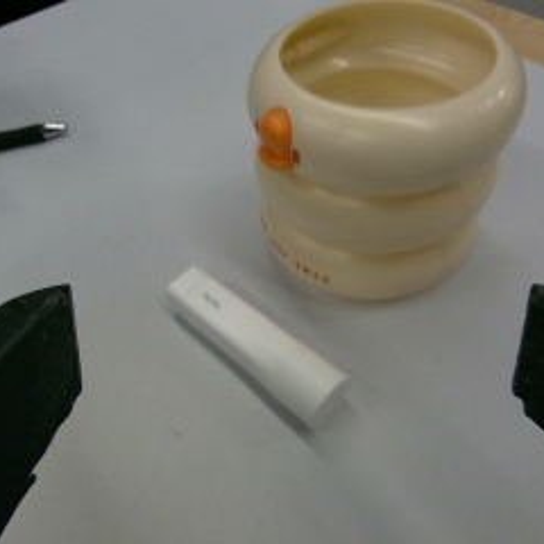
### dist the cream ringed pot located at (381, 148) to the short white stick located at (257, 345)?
about 8.9cm

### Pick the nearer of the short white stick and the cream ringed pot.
the cream ringed pot

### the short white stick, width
about 2.1cm

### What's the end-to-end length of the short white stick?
about 8.7cm

